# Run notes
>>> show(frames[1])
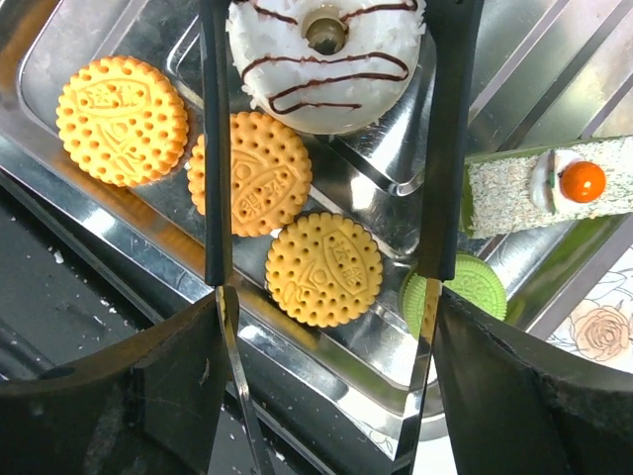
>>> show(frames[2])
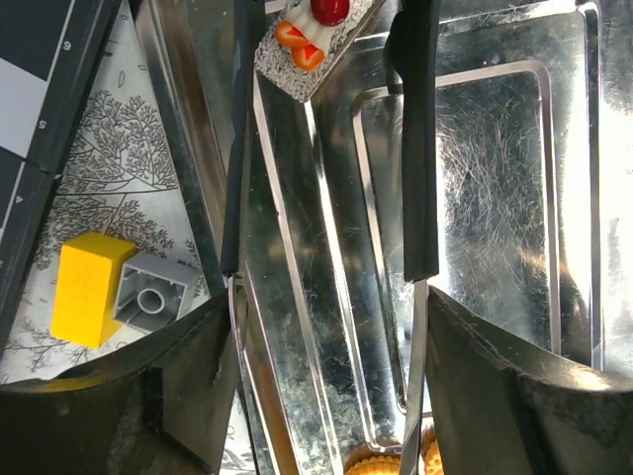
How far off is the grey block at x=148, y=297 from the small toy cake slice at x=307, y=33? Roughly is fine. 14 centimeters
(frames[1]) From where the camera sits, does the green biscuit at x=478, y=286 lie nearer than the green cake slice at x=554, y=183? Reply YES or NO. NO
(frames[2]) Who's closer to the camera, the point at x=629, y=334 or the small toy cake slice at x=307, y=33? the small toy cake slice at x=307, y=33
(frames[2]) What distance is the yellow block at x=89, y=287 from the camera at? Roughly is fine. 20 centimeters
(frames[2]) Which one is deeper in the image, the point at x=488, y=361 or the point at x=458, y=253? the point at x=458, y=253
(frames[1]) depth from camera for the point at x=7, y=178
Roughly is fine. 18 centimeters
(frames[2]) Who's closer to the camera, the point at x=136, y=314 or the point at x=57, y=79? the point at x=57, y=79
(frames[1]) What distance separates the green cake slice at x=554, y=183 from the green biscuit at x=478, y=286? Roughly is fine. 5 centimeters
